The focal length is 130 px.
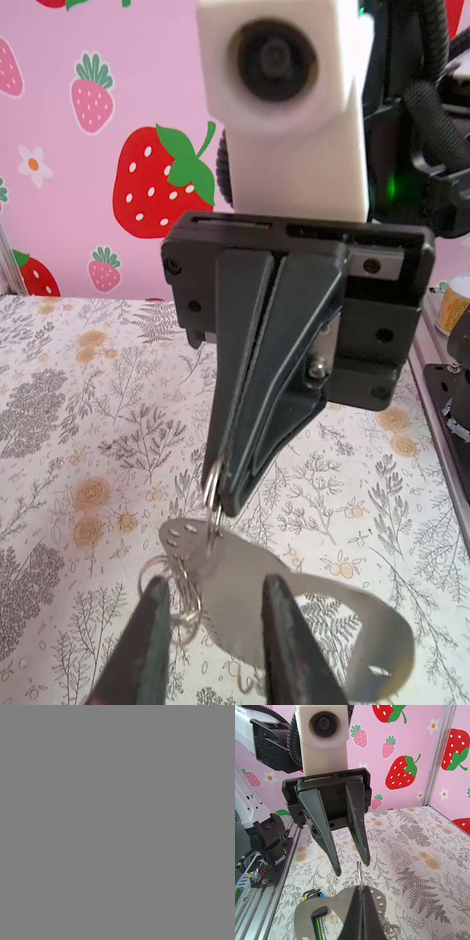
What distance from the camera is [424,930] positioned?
28.4cm

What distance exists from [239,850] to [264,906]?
0.946 feet

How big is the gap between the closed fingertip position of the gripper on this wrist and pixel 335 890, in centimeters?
31.4

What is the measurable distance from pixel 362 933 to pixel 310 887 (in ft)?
1.234

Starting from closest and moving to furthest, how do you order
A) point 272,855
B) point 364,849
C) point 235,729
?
1. point 364,849
2. point 235,729
3. point 272,855

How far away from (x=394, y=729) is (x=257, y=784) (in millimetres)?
700

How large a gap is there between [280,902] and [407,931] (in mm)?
319

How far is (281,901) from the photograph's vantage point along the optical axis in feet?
1.202

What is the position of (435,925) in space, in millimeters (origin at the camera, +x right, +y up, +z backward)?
(190, -219, -290)

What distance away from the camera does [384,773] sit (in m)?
0.698

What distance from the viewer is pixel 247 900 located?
373mm

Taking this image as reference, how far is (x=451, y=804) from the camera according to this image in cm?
63.3

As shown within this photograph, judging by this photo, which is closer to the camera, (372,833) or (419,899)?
(419,899)

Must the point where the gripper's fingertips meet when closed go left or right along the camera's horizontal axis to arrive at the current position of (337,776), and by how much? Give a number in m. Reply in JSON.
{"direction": "left", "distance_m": 0.024}

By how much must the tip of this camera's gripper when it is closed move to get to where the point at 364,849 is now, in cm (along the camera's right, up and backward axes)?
(0.5, 2.5, -2.4)

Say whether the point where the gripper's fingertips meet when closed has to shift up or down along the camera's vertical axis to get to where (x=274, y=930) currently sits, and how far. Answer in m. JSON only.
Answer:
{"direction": "down", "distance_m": 0.178}

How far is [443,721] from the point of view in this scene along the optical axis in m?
0.593

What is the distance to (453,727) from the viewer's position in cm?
57.5

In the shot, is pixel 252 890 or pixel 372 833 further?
pixel 372 833

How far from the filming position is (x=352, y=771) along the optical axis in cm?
16.2

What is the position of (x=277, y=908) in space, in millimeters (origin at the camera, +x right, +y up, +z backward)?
(-187, -202, -354)

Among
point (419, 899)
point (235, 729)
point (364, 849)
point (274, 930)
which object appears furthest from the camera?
point (419, 899)

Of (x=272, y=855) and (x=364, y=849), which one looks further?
(x=272, y=855)

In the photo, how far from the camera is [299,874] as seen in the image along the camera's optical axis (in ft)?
1.412

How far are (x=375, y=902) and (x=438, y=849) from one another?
32.0cm

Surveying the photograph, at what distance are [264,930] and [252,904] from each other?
0.083 m

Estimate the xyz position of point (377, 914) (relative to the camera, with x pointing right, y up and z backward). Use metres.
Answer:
(0.013, -0.045, -0.068)
